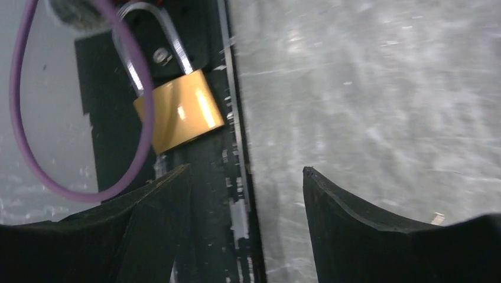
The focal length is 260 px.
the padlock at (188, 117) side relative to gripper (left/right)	left
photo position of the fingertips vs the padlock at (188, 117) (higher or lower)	lower
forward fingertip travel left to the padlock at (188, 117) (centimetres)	5.2
